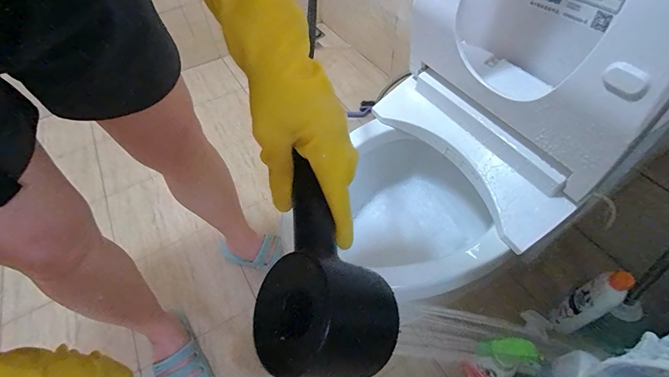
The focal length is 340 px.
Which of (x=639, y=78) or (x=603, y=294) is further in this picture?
(x=603, y=294)

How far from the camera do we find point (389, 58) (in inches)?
54.01

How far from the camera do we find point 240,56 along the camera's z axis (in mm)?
275

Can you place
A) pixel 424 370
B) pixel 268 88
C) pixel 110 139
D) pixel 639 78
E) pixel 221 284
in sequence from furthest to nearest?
pixel 110 139 → pixel 221 284 → pixel 424 370 → pixel 639 78 → pixel 268 88

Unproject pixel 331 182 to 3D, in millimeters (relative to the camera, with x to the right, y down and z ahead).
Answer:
(-2, -4, 264)

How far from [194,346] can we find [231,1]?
2.567ft

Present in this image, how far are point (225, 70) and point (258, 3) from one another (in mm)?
1397

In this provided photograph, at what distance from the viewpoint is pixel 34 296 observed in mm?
975

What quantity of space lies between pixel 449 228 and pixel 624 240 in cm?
51.8

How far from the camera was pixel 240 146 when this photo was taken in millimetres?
1227

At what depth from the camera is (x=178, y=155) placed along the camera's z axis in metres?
0.613

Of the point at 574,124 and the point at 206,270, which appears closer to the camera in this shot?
the point at 574,124

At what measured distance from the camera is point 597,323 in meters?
0.754

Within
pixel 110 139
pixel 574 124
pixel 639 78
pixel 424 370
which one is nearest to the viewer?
pixel 639 78

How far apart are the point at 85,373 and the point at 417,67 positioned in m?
0.667

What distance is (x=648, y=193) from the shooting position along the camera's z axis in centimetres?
76.1

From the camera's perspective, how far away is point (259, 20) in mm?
275

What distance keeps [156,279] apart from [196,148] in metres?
0.519

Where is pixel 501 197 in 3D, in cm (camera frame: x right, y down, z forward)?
(26.4, 1.5, 53.6)

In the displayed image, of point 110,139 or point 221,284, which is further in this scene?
point 110,139

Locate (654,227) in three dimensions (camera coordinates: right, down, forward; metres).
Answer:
(0.736, 0.088, 0.780)

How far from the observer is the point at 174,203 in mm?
1096

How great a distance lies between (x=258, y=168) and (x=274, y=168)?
36.10 inches
